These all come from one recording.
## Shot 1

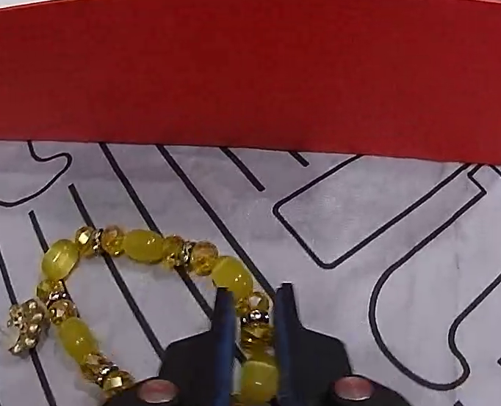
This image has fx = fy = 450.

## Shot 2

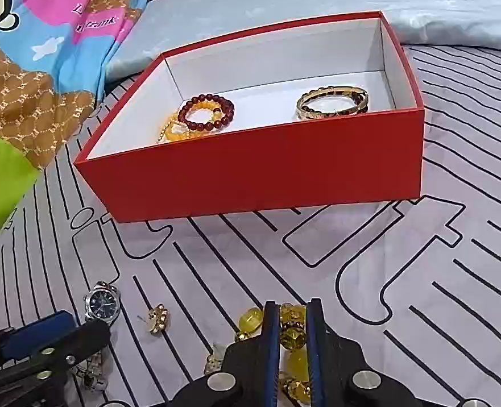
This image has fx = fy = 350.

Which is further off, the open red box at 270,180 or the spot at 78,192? The spot at 78,192
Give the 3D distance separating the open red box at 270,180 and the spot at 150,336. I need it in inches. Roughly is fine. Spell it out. Five inches
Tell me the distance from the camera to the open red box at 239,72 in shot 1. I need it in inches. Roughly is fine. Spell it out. Five inches
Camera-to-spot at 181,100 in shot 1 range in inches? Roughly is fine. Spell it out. Six inches
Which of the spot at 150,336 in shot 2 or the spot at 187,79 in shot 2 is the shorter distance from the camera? The spot at 150,336 in shot 2
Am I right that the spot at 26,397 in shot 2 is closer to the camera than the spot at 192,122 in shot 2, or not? Yep
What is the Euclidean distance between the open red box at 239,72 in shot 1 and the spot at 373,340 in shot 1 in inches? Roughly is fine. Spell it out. Three inches
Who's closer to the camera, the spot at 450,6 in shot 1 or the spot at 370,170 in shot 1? The spot at 450,6 in shot 1
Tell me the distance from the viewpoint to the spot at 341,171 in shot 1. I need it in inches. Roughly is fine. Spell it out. Six inches
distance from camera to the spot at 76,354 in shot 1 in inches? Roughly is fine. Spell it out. Five inches
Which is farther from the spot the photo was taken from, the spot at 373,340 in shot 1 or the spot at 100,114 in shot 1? The spot at 100,114 in shot 1
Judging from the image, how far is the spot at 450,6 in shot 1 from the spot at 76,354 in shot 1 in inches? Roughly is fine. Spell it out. Six inches
